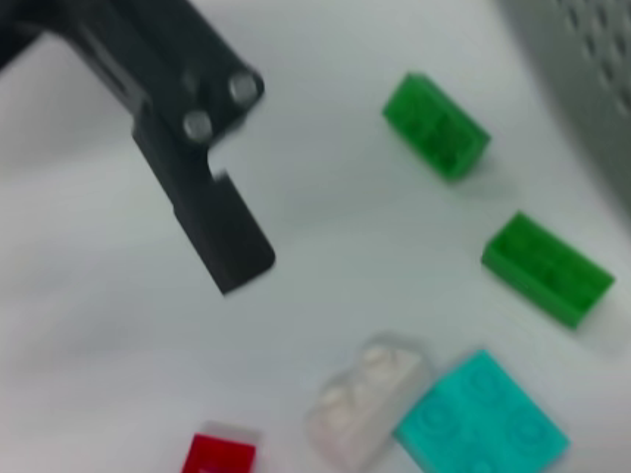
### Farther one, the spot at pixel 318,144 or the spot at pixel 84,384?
The more distant is the spot at pixel 318,144.

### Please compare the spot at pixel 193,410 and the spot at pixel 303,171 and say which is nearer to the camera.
The spot at pixel 193,410 is closer to the camera.

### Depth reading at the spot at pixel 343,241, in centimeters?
Its depth is about 25.4 centimetres.

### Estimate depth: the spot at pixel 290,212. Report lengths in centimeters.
Approximately 25.9 centimetres.

